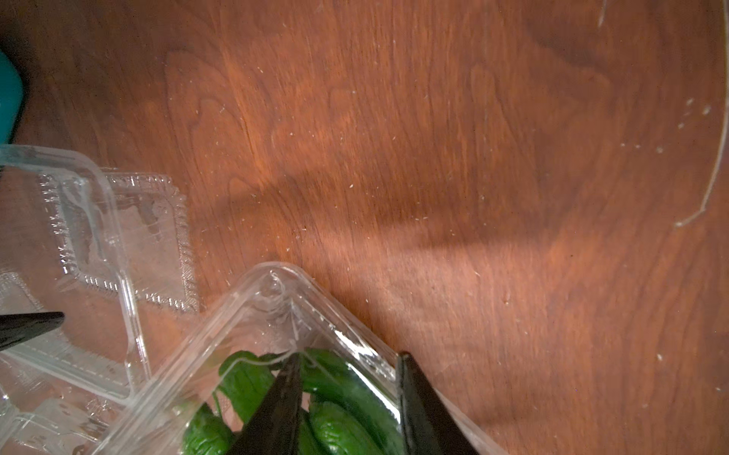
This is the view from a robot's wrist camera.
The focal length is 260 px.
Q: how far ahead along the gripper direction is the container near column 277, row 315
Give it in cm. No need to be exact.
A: about 6cm
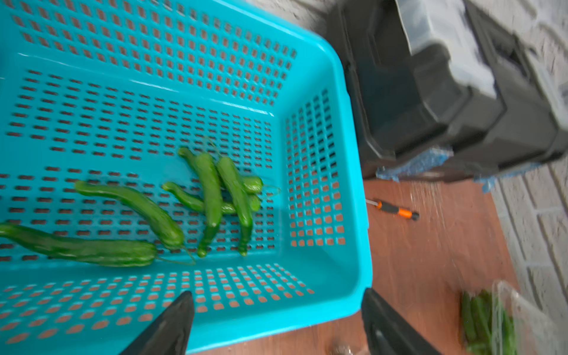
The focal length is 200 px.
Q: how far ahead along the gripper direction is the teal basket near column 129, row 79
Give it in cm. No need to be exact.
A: about 19cm
